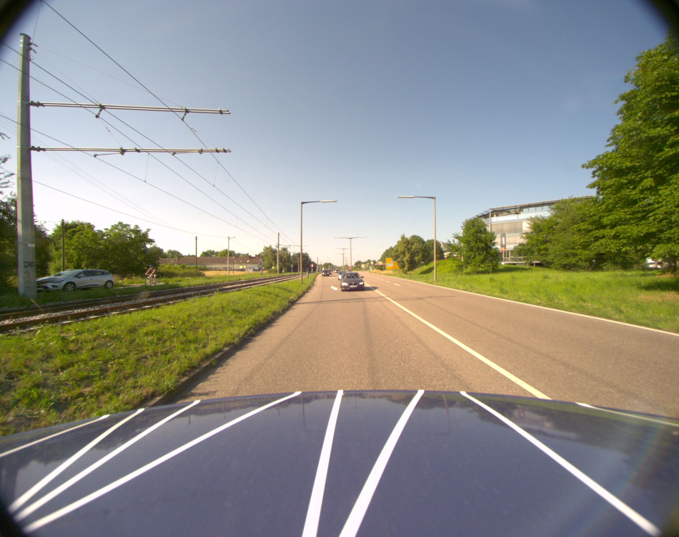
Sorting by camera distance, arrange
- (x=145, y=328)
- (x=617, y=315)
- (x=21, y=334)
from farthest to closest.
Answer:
(x=617, y=315) > (x=21, y=334) > (x=145, y=328)

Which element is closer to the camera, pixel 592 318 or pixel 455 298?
pixel 592 318

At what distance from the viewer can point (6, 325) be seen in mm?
6247

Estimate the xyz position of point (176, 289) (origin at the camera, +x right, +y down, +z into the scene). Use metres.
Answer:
(-11.45, 1.24, 16.59)

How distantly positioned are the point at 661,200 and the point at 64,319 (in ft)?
62.5

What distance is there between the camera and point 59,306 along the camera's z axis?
370 inches

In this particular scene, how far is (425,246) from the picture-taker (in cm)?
7062

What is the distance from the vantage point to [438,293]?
15.5 metres

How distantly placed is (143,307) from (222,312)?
4.01 m

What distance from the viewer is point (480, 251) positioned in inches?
1500

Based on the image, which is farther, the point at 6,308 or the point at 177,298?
the point at 177,298

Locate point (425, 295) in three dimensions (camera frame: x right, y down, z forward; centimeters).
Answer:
(512, 146, 1449)

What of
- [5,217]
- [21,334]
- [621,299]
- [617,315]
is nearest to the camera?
[21,334]

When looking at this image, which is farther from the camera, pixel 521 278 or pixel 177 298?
pixel 521 278

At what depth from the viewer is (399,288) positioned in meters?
19.6

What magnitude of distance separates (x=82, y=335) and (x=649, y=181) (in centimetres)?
1636

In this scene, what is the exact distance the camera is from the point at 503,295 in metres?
12.6

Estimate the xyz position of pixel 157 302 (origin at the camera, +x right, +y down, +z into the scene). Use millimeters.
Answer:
(-7977, 1366, 10358)

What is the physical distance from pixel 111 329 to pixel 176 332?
1.01 meters

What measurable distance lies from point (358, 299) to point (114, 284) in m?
18.5

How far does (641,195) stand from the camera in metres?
8.47

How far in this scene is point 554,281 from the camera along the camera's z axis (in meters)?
16.3

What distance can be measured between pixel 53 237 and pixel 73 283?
4.15 metres
